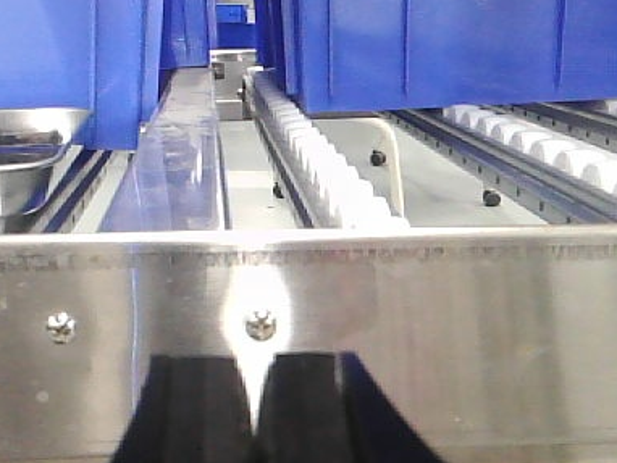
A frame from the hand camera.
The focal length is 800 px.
<question>What's the range from the camera to the point at x=0, y=200?</question>
<answer>325 mm</answer>
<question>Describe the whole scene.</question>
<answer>A shiny metal bar with screws in it runs across the front, with dark gripper fingers at the bottom edge. Behind it, rails and rows of white rollers lead away from the camera, with large blue plastic containers above them. Part of a shiny metal bowl or dish shows at the left.</answer>
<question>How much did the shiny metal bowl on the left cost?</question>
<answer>Can't tell from the photo.</answer>
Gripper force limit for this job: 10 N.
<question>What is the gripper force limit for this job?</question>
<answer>10 N</answer>
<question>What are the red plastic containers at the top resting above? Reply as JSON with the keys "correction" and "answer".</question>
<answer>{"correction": "The plastic containers are blue, not red.", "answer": "Rails and rows of white rollers"}</answer>
